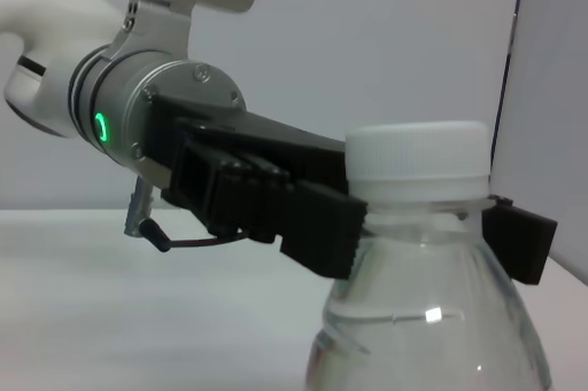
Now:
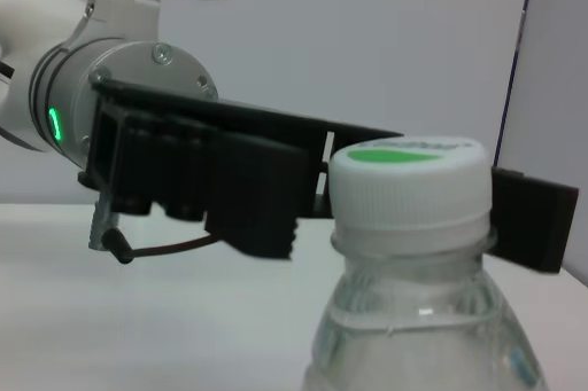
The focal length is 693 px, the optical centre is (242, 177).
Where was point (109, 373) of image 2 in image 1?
[129, 361]
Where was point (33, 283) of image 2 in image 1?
[53, 280]
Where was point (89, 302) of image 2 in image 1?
[106, 296]
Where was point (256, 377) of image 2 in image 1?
[268, 363]
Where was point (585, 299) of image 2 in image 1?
[578, 287]
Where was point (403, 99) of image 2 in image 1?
[401, 98]
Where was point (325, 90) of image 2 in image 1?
[326, 91]
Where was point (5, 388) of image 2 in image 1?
[32, 375]
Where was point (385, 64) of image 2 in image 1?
[383, 66]
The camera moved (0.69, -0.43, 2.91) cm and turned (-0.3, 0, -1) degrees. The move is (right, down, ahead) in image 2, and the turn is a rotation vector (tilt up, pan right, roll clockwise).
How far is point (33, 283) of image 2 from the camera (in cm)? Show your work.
Same point in image 1: (53, 280)
Lens distortion: small
Corrected for the turn = (53, 280) rotated by (0.3, 0, 1) degrees = (51, 273)
Parallax in x = 51 - 33 = 18 px
Pixels from centre = 51 - 242 = -191 px
Depth = (focal length · move right - pixels from centre · move ahead) / parallax = (693 · 0.69 - (-191) · 2.91) / 18 = (478.17 - (-555.81)) / 18 = 1033.98 / 18 = 57.4 cm
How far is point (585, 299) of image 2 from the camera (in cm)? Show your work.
Same point in image 1: (578, 287)
Lens distortion: small
Corrected for the turn = (578, 287) rotated by (0.3, 0, 1) degrees = (576, 289)
Parallax in y = 289 - 299 = -10 px
Pixels from centre = 289 - 177 = 112 px
Depth = (focal length · move down - pixels from centre · move ahead) / parallax = (693 · (-0.43) - 112 · 2.91) / (-10) = (-297.99 - 325.92) / (-10) = -623.91 / (-10) = 62.4 cm
